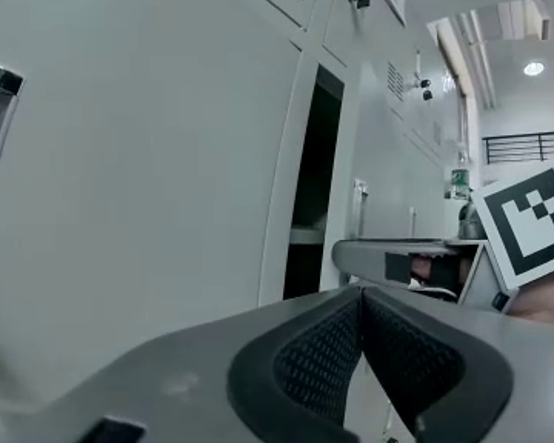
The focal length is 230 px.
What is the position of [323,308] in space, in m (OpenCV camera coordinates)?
(0.017, 0.035, 0.093)

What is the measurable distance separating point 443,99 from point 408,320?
844 mm

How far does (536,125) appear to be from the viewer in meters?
3.019

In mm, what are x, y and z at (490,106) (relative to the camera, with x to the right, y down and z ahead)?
(5571, -2968, 3957)

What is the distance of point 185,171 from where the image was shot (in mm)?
175

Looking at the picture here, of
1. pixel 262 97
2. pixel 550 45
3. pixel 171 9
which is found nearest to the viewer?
pixel 171 9

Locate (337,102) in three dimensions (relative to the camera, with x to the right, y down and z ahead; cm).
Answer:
(7.4, -15.8, 27.4)

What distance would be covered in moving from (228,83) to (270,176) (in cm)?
9.1

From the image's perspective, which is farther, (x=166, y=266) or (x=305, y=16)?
(x=305, y=16)

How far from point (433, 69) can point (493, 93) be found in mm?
6465

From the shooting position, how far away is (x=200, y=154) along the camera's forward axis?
0.180 meters

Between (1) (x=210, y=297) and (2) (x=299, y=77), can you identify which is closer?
(1) (x=210, y=297)

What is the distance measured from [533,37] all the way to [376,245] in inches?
245.80

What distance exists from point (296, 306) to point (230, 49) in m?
0.205

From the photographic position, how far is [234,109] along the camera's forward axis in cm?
19.1

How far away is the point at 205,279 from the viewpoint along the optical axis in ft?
0.642

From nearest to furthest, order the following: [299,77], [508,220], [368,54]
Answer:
[508,220], [299,77], [368,54]

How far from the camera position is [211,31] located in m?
0.162

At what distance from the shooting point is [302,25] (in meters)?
0.219

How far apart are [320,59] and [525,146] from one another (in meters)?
6.925

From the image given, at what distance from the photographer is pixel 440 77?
0.549 m

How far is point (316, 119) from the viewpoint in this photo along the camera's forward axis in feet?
0.851

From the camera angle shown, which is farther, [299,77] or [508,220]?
[299,77]
